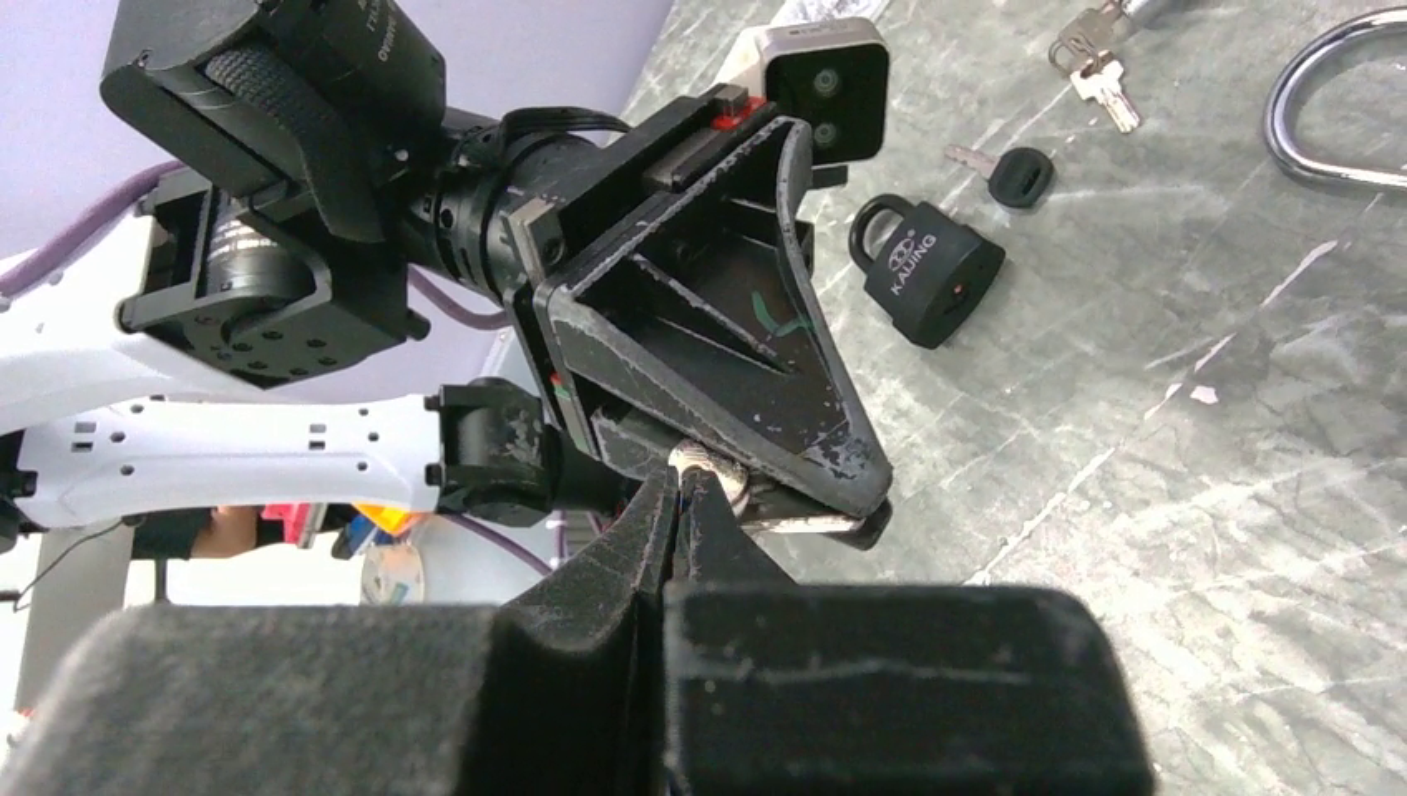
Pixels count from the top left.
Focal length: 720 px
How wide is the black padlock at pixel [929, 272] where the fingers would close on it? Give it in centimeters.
Roughly 5.0 cm.
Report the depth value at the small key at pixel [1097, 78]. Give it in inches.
Roughly 12.1 in.
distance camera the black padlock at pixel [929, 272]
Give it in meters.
Roughly 0.329 m.
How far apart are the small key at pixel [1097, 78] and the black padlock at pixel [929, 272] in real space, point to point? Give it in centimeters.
Roughly 10.6 cm.
